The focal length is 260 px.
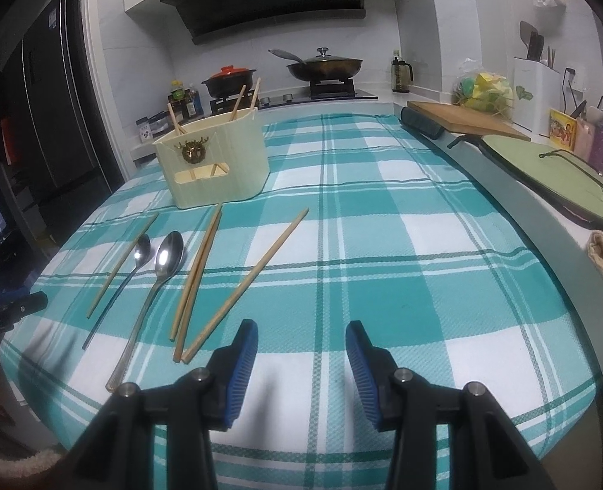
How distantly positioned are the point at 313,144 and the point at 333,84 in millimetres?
574

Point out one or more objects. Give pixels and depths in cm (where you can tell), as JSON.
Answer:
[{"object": "single chopstick", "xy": [122, 264], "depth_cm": 30.0}, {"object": "cream utensil holder", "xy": [213, 163], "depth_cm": 34.4}, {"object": "larger spoon", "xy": [167, 257], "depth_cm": 26.4}, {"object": "green tray", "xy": [552, 175]}, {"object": "wooden cutting board", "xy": [465, 123], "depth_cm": 37.6}]

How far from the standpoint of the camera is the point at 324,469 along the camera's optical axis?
0.104 m

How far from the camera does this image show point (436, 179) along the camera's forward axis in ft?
1.190

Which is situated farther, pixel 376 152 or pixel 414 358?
pixel 376 152

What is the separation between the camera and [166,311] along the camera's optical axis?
0.728 feet

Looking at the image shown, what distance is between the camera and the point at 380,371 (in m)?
0.078

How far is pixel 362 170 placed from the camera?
0.413 meters

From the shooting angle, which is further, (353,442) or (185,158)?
(185,158)

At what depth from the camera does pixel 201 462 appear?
38 millimetres

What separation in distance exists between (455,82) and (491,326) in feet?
3.142

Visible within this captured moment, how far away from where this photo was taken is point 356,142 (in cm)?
54.4

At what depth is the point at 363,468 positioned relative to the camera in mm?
101

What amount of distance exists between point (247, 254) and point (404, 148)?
1.365 feet

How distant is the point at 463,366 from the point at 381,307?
0.084 m

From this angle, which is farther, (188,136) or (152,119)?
(152,119)

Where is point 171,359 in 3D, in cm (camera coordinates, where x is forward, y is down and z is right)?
(17.8, 9.5, -11.0)

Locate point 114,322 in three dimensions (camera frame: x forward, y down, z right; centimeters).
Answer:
(21.5, 8.2, -20.7)
